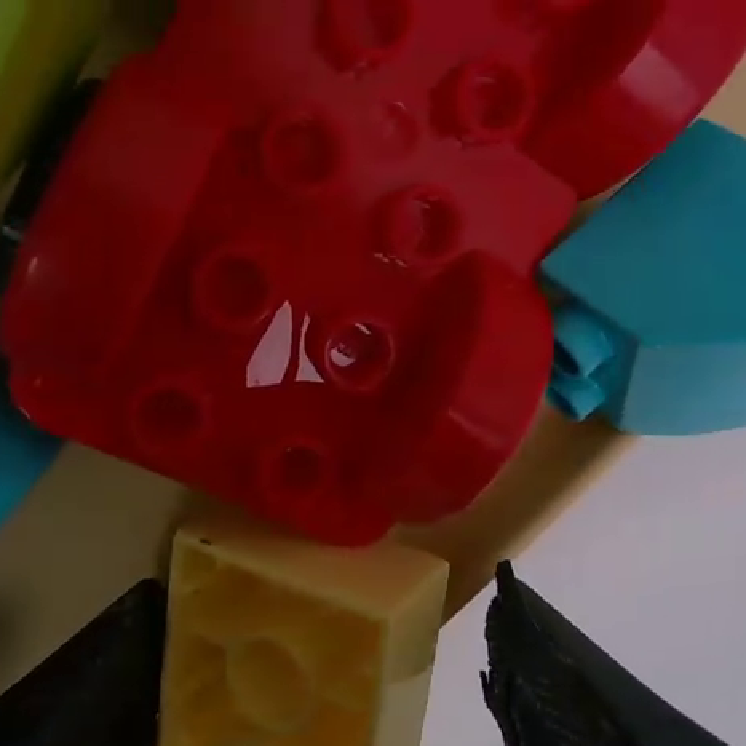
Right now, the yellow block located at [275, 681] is 2.2 cm from the gripper tips.
